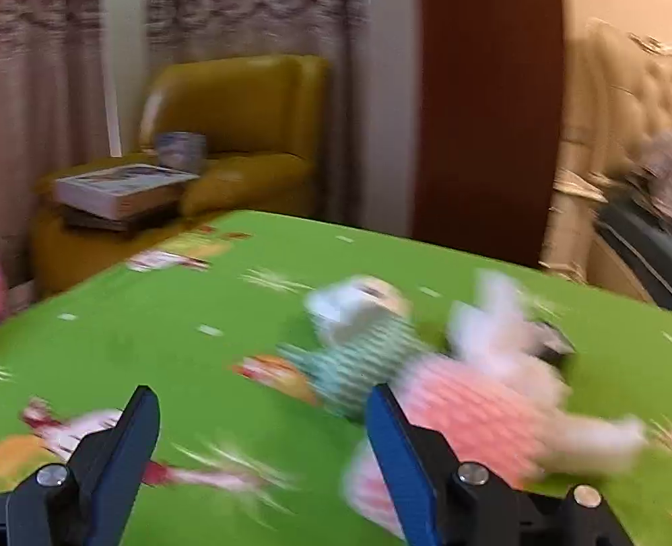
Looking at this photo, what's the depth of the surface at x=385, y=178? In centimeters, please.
Its depth is about 159.0 centimeters.
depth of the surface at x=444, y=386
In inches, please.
Approximately 6.6 inches.
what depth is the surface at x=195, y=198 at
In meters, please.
Close to 1.046 meters.
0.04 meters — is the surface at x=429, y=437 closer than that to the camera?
No.
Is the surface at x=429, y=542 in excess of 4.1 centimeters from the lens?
Yes.
